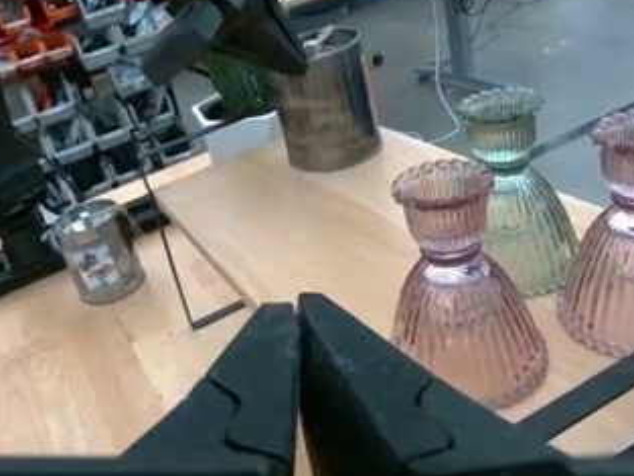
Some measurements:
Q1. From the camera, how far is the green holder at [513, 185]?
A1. ~34.3 centimetres

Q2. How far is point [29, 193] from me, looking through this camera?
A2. ~71.9 centimetres

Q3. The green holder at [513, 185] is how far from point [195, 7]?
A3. ~20.9 centimetres

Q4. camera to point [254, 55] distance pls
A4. ~46.2 centimetres

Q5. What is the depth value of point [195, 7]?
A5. ~38.6 centimetres

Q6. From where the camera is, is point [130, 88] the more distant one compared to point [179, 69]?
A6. Yes

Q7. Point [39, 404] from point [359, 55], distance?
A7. ~40.6 centimetres

